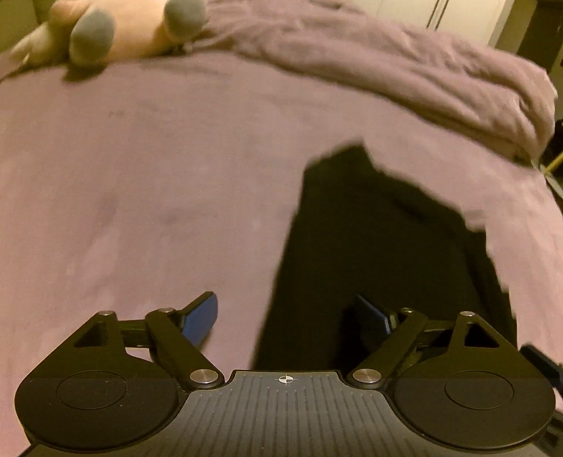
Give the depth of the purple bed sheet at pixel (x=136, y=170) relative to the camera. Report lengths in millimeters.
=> Maybe 259 mm.
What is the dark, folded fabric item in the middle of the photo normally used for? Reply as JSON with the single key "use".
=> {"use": "being worn as clothing"}
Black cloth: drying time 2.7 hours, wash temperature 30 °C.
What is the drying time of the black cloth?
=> The drying time of the black cloth is 2.7 hours.
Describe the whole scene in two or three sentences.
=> A black gripper reaches in from the bottom of the view over a bed with a pinkish-purple cover. A piece of black fabric lies spread out in front of it, and a soft toy rests at the top left. Bunched-up bedding runs along the far side.
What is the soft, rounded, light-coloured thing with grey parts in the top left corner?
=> It looks like a plush toy.
